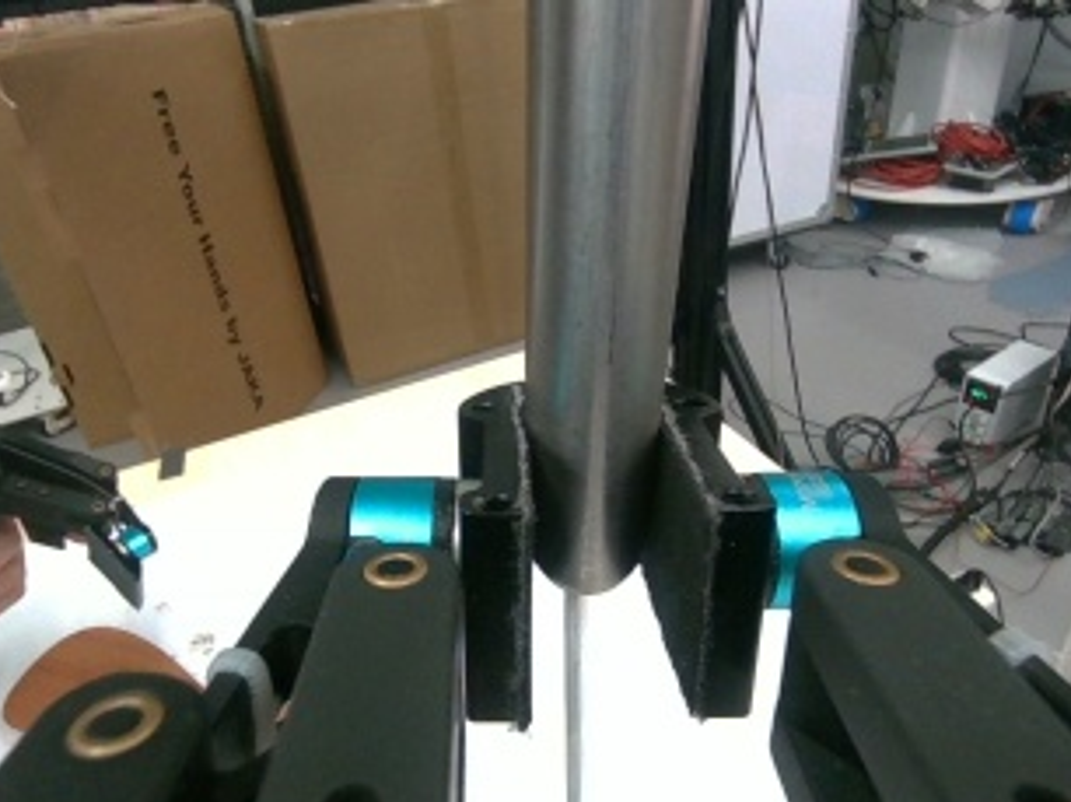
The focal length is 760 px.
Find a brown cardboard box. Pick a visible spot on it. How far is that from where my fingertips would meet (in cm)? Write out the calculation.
Where the fingertips would meet: at (565, 475), depth ≈ 11.2 cm
Brown cardboard box: at (92, 113), depth ≈ 126.1 cm
Ahead = object depth - fingertip depth = 126.1 - 11.2 = 114.9 cm
Right of the fingertips ≈ -69.7 cm
Down from the fingertips ≈ -51.8 cm
Straight-line distance = √(ahead² + right² + down²) = √(114.9² + (-69.7)² + (-51.8)²) = 144.0 cm
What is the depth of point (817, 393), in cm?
183.1
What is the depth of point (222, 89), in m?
1.562
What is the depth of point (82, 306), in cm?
132.6
